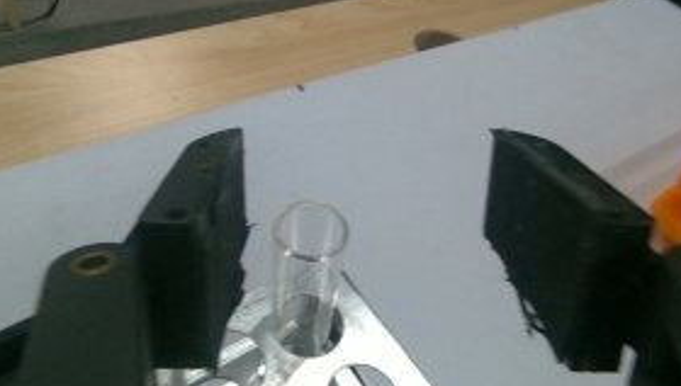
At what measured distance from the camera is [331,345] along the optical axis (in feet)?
0.434

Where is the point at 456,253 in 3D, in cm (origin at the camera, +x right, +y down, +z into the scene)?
(5.4, 2.8, 25.4)

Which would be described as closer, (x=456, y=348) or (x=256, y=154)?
(x=456, y=348)

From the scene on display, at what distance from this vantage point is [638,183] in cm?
31.5

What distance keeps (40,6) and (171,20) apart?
0.355 m

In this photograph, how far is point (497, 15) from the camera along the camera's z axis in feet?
1.498

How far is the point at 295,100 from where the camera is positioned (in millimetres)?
302

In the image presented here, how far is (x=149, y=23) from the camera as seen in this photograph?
144.6 centimetres

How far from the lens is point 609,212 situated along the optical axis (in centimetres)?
7.5

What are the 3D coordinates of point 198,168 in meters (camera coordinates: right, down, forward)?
(-0.024, -0.004, 0.087)

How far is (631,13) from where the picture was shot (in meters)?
0.465

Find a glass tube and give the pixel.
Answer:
(307,265)

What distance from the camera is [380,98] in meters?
0.319

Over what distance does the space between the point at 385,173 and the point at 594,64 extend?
21.9cm

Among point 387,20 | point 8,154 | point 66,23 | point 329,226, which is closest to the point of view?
point 329,226

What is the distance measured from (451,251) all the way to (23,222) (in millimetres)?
191

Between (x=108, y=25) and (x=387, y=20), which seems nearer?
(x=387, y=20)

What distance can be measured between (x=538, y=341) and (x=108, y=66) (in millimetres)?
284
